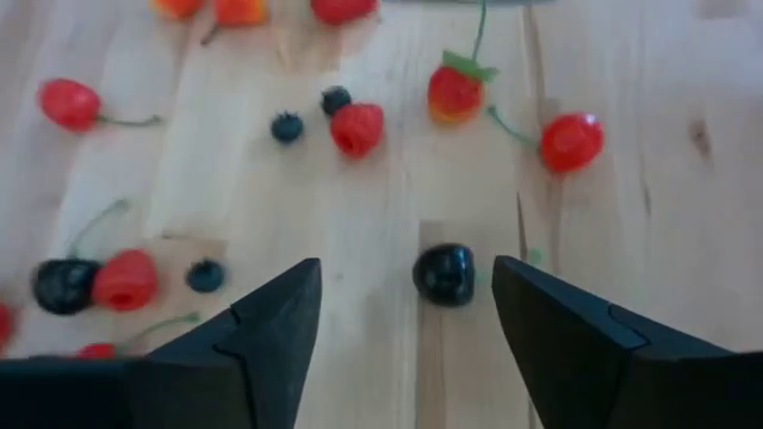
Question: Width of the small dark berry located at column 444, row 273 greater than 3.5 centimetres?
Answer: no

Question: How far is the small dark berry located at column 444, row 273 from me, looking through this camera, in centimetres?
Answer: approx. 14.9 centimetres

